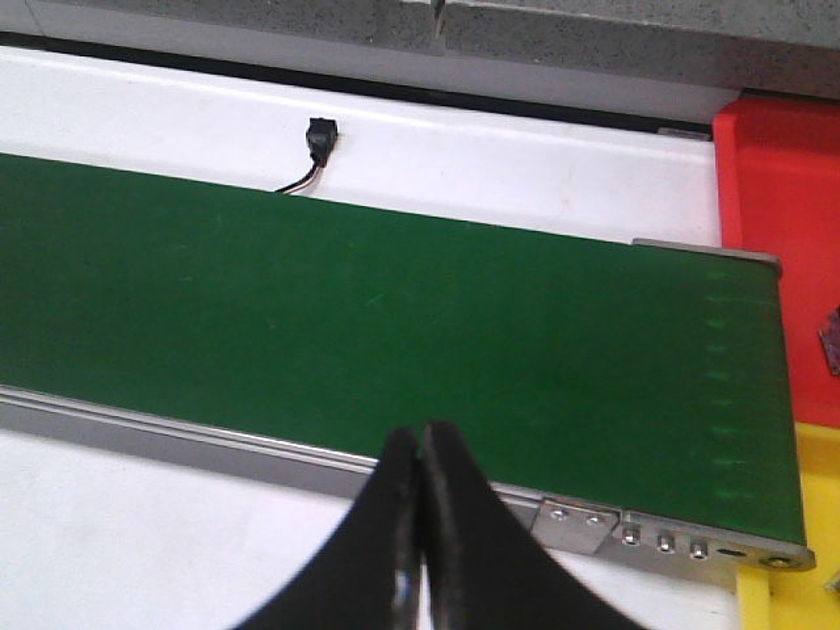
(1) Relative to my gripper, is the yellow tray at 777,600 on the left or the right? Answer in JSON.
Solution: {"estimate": "right"}
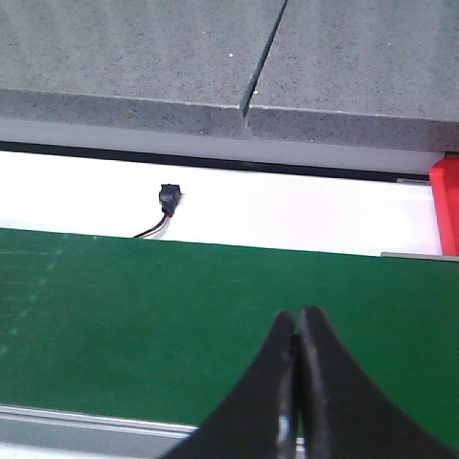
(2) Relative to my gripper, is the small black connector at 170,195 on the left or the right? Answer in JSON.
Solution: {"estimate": "left"}
